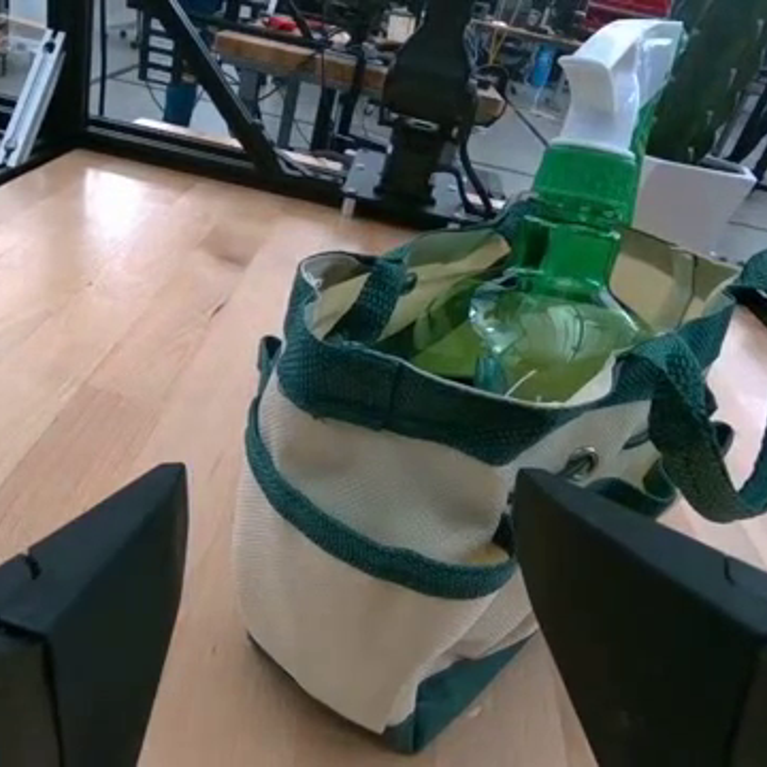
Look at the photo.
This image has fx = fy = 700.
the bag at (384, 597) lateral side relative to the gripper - right
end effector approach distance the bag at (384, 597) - 5.3 centimetres
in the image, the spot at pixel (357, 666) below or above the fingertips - below
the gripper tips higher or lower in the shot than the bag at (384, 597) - higher
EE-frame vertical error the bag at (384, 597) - down: 6.1 centimetres
